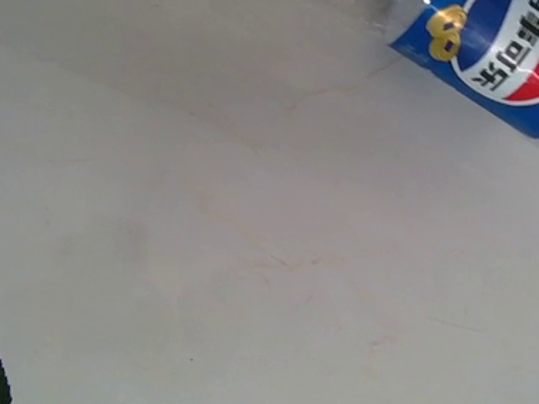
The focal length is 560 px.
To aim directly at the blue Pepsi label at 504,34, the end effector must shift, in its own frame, up.
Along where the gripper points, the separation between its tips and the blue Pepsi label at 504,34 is 5.4 inches.
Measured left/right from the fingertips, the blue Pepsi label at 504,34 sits 3.4 inches right.
